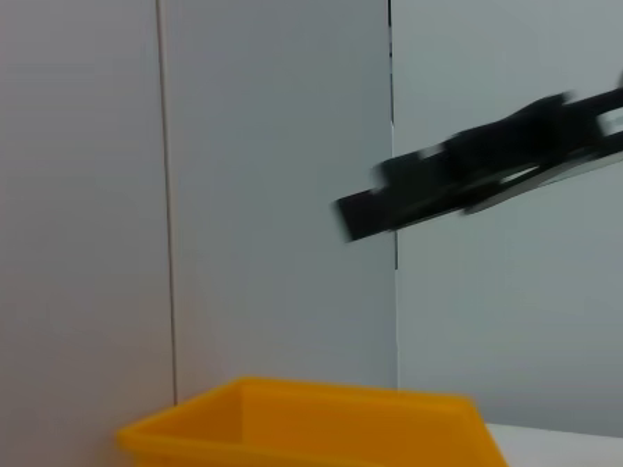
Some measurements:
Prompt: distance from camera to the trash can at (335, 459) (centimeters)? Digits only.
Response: 46.8

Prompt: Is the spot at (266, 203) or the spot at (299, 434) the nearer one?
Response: spot at (299, 434)

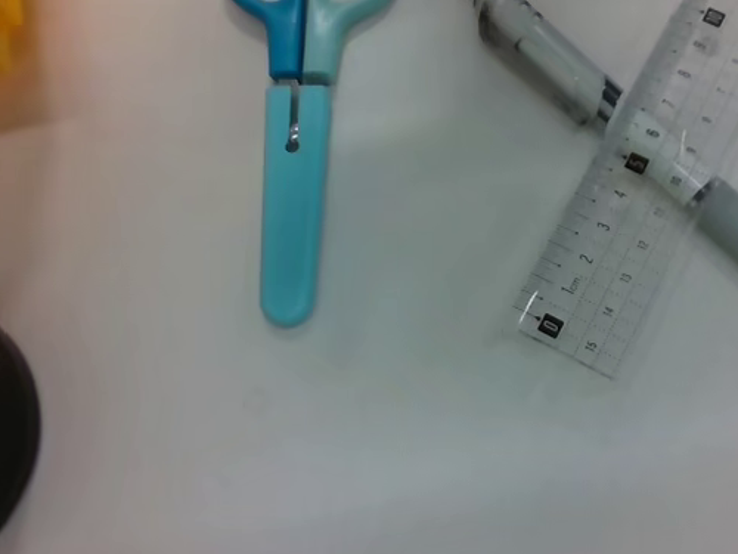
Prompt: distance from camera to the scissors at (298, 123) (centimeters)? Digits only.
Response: 25.5

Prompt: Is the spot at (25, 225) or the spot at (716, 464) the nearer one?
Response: spot at (716, 464)

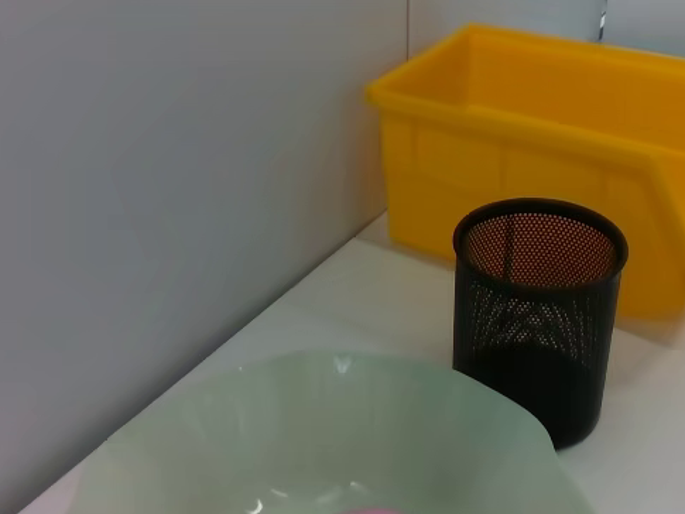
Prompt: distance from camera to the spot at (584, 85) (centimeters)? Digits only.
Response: 58.9

